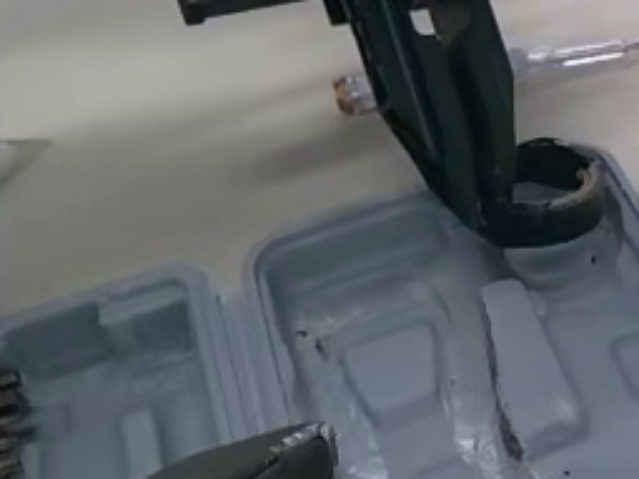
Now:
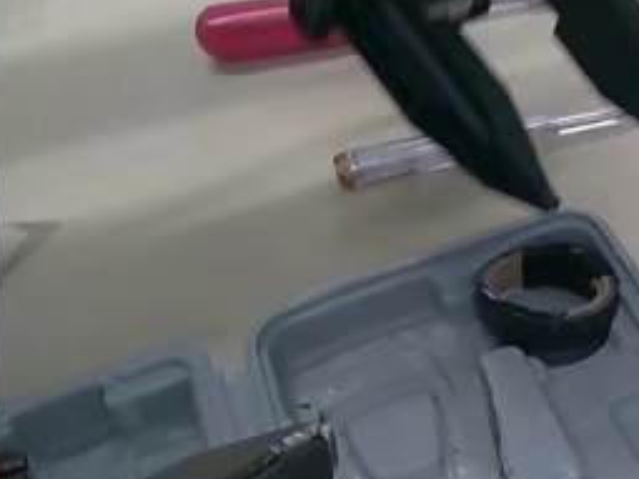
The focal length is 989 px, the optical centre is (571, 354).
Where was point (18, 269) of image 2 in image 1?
[11, 185]
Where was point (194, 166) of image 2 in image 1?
[194, 86]
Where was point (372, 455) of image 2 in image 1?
[367, 385]
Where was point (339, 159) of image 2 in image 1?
[339, 83]
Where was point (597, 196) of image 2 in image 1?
[603, 129]
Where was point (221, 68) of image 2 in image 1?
out of view
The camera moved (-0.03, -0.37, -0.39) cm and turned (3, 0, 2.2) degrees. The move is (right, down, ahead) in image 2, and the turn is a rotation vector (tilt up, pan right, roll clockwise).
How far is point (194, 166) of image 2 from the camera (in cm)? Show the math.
Match in image 1: (194, 86)
Lens distortion: small
Without the rotation = (194, 86) rotated by (-3, 0, -2.2) degrees = (190, 155)
Disparity in y = 155 - 166 = -11 px
Pixels from centre = 155 - 354 = -199 px
Depth = (focal length * move down - pixels from centre * move ahead) / disparity = (989 * (-0.37) - (-199) * (-0.39)) / (-11) = (-365.93 - 77.61) / (-11) = -443.54 / (-11) = 40.3 cm
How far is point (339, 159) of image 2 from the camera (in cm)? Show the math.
Match in image 1: (339, 83)
Lens distortion: small
Without the rotation = (339, 83) rotated by (-3, 0, -2.2) degrees = (333, 147)
Disparity in y = 147 - 159 = -12 px
Pixels from centre = 147 - 354 = -207 px
Depth = (focal length * move down - pixels from centre * move ahead) / disparity = (989 * (-0.37) - (-207) * (-0.39)) / (-12) = (-365.93 - 80.73) / (-12) = -446.66 / (-12) = 37.2 cm
